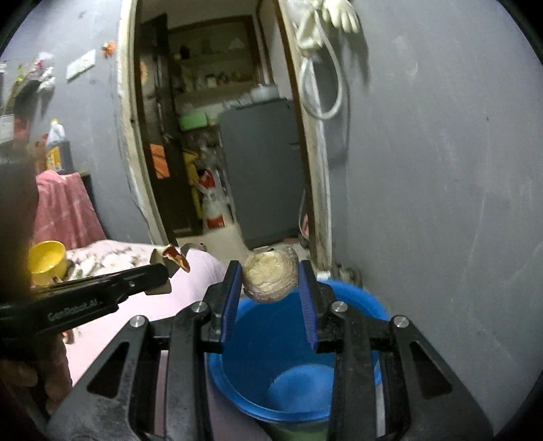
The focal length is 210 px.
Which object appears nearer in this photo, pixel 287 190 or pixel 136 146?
pixel 136 146

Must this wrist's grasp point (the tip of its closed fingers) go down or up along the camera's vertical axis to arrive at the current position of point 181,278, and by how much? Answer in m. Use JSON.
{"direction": "down", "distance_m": 0.071}

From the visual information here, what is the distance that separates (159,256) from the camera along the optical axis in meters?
0.160

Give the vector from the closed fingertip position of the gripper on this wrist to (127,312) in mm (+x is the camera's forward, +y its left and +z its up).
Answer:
(109, 214, -111)

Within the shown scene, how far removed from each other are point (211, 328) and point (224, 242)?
1.466 metres

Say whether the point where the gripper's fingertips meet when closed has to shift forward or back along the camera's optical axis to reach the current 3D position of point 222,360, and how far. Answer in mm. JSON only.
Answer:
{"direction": "forward", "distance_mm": 116}

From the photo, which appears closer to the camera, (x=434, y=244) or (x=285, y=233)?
(x=434, y=244)

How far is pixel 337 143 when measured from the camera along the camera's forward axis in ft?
2.556

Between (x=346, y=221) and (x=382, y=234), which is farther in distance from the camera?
(x=346, y=221)

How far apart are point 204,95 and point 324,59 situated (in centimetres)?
151.0

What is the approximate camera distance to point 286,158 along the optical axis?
1.160 metres

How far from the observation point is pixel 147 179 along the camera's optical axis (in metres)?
0.739

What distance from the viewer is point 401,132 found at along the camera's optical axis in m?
0.459

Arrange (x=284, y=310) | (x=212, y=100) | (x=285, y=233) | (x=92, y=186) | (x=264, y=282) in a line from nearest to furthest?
1. (x=264, y=282)
2. (x=284, y=310)
3. (x=92, y=186)
4. (x=285, y=233)
5. (x=212, y=100)

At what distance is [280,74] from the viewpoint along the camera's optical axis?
4.528 feet

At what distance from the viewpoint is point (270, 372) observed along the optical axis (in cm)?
39.2

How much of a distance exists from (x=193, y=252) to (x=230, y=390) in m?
0.289

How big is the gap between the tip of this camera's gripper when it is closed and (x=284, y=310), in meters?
0.300

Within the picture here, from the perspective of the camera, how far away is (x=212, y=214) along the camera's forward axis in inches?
66.80

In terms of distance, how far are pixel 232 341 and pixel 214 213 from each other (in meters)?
1.461

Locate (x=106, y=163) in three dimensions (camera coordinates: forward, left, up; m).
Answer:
(0.630, 0.642, 0.208)

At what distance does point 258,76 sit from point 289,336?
6.707ft

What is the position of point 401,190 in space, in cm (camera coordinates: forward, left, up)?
(52.7, -39.9, 7.4)

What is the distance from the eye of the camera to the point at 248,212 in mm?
1216

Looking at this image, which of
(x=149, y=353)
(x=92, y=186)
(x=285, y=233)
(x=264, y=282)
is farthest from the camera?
(x=285, y=233)

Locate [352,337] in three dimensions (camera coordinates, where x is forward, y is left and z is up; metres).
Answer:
(0.059, -0.029, -0.042)

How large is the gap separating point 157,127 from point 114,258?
1.344m
